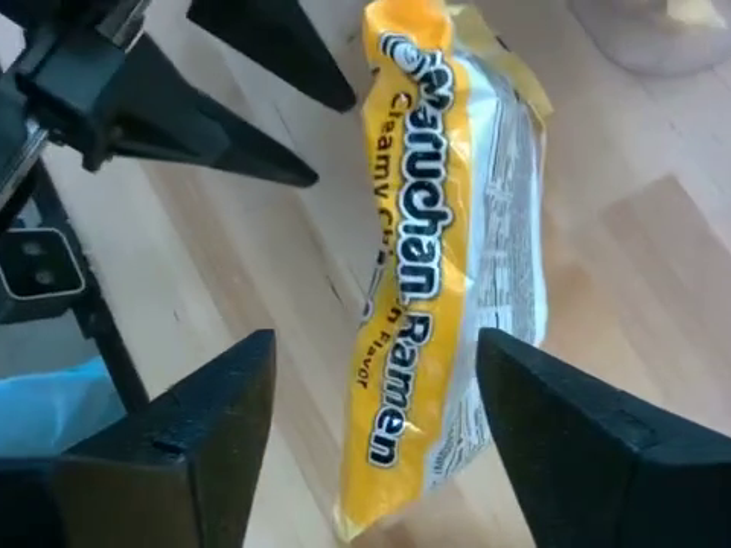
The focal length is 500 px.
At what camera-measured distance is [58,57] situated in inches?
4.95

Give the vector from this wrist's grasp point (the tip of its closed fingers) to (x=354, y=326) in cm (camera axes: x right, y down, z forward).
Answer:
(-1.0, 0.6, 12.1)

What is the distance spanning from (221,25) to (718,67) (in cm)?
18.0

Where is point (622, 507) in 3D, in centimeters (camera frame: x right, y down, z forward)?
(3.2, 2.9, 6.3)

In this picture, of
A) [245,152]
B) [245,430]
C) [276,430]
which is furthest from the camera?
[276,430]

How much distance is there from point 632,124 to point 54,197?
31.1 centimetres

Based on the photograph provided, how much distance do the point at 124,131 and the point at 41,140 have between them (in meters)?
0.03

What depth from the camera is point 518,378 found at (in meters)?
0.09

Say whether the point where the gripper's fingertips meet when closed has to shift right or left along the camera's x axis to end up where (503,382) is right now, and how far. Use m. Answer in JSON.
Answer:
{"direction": "right", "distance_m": 0.021}

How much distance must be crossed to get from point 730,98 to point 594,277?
76mm

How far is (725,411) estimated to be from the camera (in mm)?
184

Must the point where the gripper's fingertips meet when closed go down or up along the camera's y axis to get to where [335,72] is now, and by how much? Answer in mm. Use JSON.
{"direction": "up", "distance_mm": 94}

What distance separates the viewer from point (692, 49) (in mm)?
182

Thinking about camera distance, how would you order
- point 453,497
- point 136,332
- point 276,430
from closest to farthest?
point 453,497 < point 276,430 < point 136,332

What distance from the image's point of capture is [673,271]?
0.614ft

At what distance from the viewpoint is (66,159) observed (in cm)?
29.0

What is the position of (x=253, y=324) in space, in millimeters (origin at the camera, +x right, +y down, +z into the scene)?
(-57, 26, 250)

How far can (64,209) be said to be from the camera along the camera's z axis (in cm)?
29.3

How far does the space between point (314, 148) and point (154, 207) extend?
0.10 metres

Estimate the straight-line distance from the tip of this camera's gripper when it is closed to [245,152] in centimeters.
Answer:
9.2

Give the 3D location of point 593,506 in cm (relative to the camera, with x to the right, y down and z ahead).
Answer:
(3.1, 3.2, 6.9)

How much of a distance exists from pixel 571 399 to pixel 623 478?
0.01m

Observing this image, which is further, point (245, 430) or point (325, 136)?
point (325, 136)

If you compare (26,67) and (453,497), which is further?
(453,497)

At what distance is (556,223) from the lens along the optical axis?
0.656 ft

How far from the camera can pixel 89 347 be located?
286mm

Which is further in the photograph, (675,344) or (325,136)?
(325,136)
